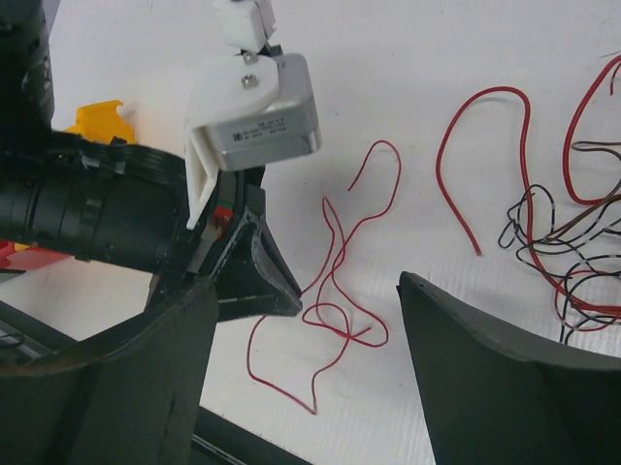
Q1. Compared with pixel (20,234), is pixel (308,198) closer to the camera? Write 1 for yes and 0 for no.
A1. 0

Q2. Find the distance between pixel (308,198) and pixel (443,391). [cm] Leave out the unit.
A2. 28

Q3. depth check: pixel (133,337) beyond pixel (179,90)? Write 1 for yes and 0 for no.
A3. 0

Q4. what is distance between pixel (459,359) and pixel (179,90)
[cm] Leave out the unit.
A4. 49

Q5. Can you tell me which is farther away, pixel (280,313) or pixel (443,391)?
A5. pixel (280,313)

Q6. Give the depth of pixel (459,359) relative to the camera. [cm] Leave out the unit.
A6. 9

